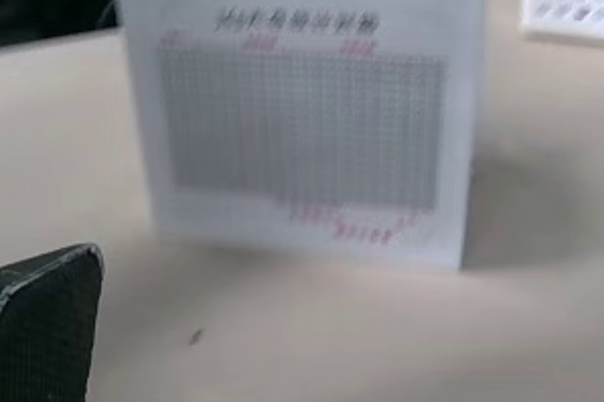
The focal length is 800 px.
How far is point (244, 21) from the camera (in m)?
0.36
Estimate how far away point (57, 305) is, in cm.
8.7
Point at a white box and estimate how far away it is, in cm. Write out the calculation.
Position in the image: (305, 47)
Edges: (130, 61), (479, 89)
Apparent span = √((479 - 130)² + (89 - 61)²) = 350 px
Actual span ≈ 16.7 cm
Distance = focal length · actual span / apparent span = 800 · 16.7 / 350 = 38.2 cm
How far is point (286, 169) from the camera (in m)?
0.39
